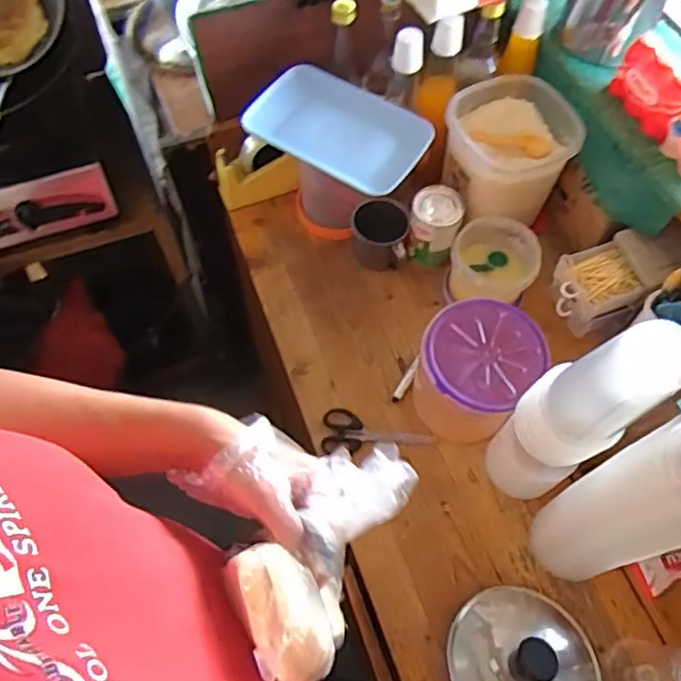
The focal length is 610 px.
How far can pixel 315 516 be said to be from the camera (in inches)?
17.25

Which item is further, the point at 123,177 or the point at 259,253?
the point at 123,177

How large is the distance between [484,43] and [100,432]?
2.452 ft

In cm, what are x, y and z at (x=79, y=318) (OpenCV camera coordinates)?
(-55.7, -4.7, 129.4)

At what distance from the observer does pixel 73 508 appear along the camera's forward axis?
13.47 inches

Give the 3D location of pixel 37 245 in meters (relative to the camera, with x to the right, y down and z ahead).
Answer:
(-0.573, -0.180, 1.148)

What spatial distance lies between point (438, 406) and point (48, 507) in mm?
584

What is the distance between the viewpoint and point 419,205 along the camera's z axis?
2.915 ft

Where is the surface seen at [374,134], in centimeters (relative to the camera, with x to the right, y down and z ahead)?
(4.7, -28.2, 82.9)

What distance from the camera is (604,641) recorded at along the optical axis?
27.33 inches

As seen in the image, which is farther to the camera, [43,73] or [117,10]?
[117,10]

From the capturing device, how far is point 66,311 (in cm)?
127.1

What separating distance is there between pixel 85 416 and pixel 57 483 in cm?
12.2

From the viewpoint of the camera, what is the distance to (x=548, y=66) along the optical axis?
870 millimetres

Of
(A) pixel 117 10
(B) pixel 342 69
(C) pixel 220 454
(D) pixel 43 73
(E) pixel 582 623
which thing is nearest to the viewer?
(C) pixel 220 454

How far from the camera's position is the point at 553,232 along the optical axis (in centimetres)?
94.6

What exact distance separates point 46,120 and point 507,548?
1.053 meters

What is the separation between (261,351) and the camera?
1513 mm

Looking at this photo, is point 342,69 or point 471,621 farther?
point 342,69

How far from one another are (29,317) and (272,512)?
943 mm

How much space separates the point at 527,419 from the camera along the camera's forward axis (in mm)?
656

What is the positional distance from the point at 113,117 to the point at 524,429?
0.933 meters

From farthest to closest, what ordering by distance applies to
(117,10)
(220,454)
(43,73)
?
1. (117,10)
2. (43,73)
3. (220,454)
